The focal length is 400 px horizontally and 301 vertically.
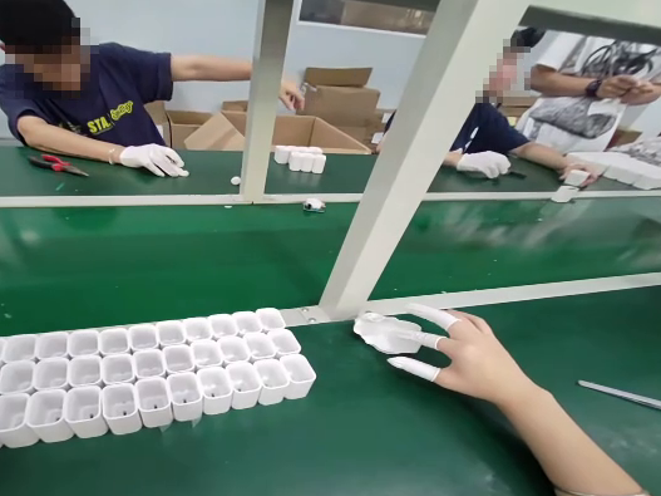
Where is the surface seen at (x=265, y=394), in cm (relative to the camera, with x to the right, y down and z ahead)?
(-6.3, 19.3, 36.7)

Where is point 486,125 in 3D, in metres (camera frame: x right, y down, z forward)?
(0.512, -0.527, 1.599)

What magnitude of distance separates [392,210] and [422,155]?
0.07m

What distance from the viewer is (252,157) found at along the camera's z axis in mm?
766

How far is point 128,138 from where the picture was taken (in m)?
1.14

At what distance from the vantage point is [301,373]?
0.38 m

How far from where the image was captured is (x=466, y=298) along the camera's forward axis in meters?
0.56

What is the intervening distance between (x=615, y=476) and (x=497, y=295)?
0.30 meters

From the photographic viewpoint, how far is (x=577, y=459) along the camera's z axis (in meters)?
0.34

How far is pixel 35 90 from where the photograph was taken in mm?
880

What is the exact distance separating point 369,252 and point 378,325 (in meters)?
0.12

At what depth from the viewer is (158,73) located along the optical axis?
113.4cm

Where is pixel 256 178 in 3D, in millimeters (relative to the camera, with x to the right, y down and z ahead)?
(-144, -170, 796)

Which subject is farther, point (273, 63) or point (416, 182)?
point (273, 63)

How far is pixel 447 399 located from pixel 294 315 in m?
0.22

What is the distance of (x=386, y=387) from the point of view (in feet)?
1.39

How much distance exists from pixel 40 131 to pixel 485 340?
1043 mm

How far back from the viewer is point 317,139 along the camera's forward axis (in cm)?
172.6

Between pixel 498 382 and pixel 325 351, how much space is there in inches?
7.14
